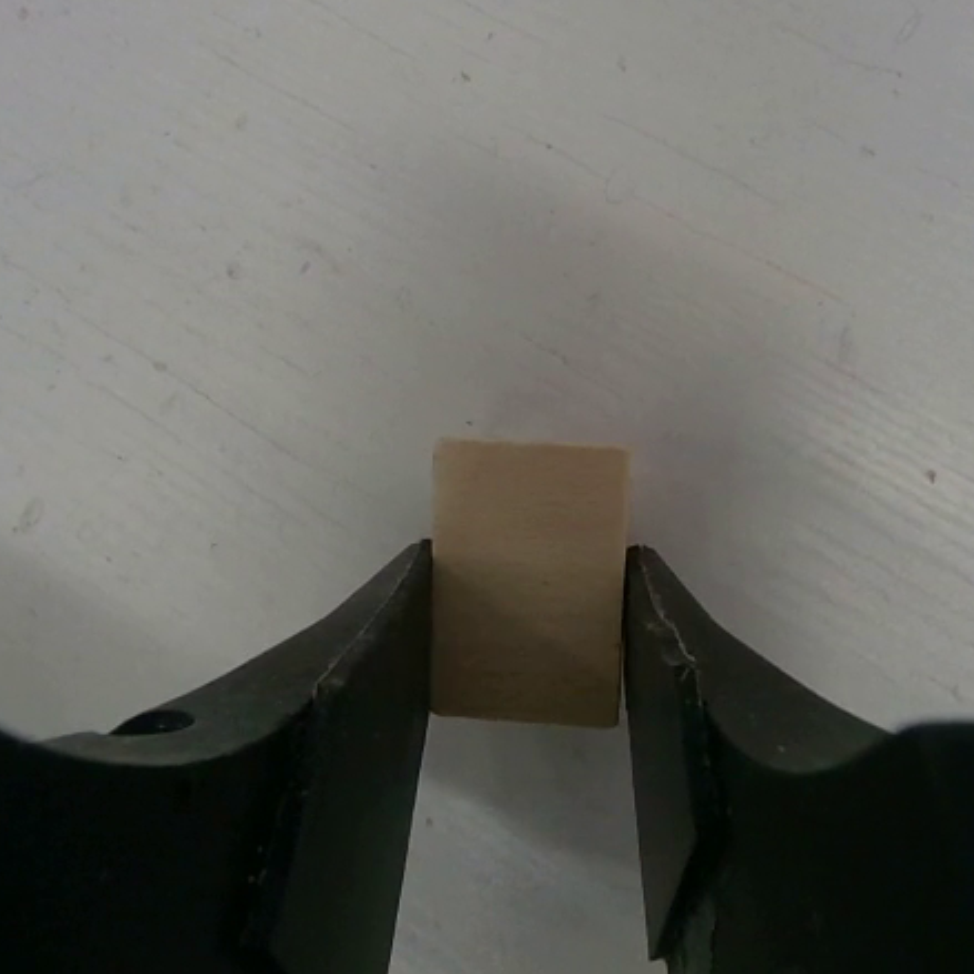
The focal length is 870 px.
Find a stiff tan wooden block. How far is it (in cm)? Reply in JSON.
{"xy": [531, 515], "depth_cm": 13.2}
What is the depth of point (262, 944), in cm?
6.9
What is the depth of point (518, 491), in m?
0.13
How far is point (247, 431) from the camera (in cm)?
16.2
